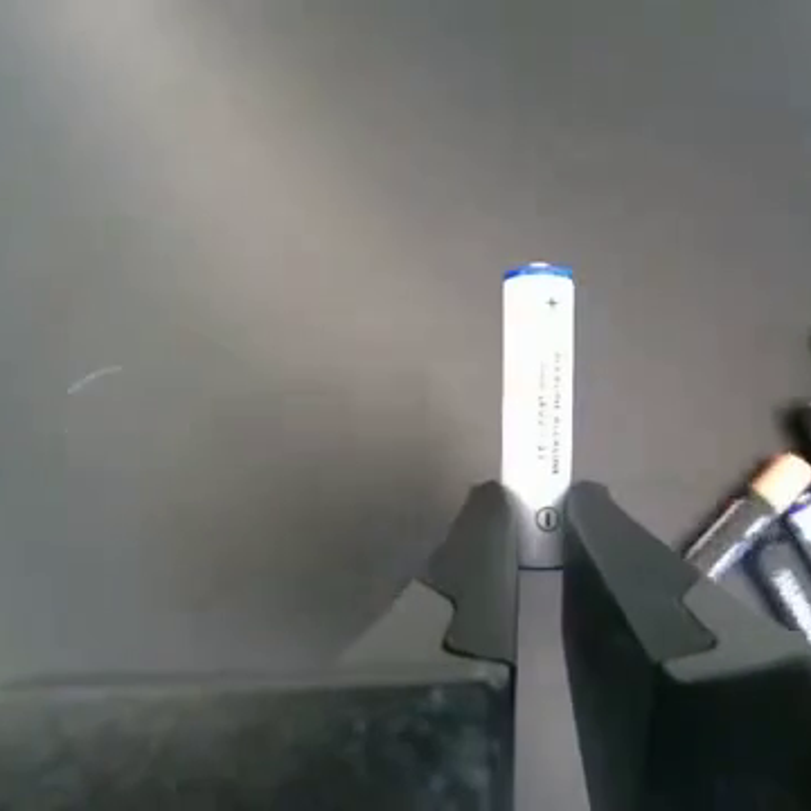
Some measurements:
**What is the true length of the white battery at pixel 537,420, not its size in pixels? Roughly is fine.**
My estimate is 45 millimeters.

**Estimate the camera's range to the white battery at pixel 537,420. Roughly is fine.**
Roughly 106 millimeters.

